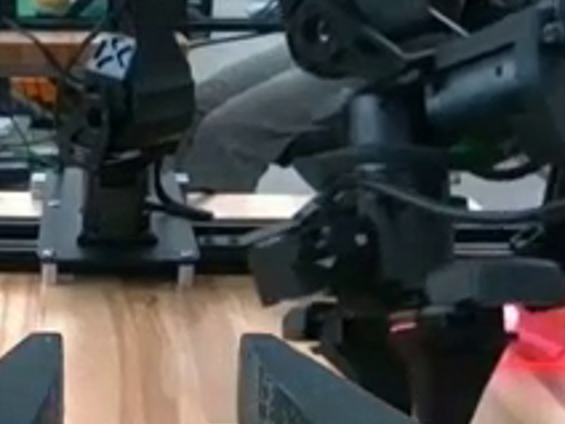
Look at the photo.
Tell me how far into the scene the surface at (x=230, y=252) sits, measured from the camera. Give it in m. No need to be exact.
0.71
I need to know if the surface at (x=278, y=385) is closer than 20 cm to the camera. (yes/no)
Yes
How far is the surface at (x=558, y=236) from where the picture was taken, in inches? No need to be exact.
30
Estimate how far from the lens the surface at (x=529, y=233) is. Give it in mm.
774
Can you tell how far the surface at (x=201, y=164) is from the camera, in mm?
1976
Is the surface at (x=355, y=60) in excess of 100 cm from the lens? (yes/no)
No
